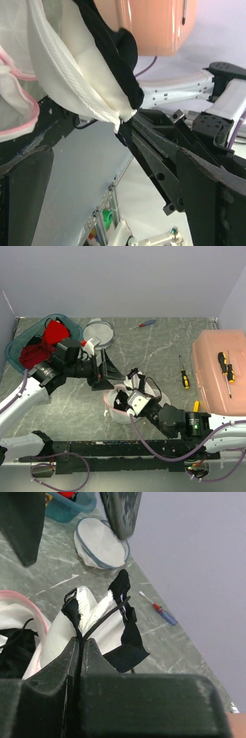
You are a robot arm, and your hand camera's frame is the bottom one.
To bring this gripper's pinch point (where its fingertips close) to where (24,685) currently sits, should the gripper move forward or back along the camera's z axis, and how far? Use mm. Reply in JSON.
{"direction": "back", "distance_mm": 114}

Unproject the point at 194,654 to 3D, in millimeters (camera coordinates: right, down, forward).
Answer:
(227, 128, 754)

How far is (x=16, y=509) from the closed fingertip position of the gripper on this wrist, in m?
0.106

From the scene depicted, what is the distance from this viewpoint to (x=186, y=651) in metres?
0.729

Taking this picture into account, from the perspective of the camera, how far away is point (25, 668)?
322 millimetres

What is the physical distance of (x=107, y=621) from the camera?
0.158 metres

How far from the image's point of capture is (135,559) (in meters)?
0.759

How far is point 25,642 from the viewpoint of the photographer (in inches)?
12.36

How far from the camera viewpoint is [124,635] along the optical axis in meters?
0.176

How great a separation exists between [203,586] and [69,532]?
0.417 metres

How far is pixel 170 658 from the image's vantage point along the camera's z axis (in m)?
0.653

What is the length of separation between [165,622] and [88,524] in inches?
14.59

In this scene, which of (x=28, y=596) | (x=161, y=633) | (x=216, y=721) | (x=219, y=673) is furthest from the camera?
(x=219, y=673)

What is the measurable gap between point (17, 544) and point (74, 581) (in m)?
0.373

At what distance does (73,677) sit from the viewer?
8.0 centimetres

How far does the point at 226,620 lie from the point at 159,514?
1.216ft

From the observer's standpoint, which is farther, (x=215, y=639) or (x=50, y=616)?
(x=215, y=639)

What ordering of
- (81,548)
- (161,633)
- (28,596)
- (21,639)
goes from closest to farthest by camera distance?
(21,639) → (28,596) → (81,548) → (161,633)

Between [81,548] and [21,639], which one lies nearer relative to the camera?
[21,639]

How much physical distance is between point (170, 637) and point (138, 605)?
14.3 cm

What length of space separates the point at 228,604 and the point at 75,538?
18.54 inches

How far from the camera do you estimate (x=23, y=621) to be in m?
0.305

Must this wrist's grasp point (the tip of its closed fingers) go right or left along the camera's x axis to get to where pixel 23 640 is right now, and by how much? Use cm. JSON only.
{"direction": "left", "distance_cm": 12.0}

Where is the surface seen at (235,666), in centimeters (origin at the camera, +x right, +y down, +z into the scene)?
(34.7, 16.2, 74.9)

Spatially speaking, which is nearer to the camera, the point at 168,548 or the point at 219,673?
the point at 168,548

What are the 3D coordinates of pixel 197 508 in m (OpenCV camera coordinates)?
(0.195, -0.284, 0.621)

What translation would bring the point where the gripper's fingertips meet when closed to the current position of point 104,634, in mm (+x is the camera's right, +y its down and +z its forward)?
(13, -4, 15)
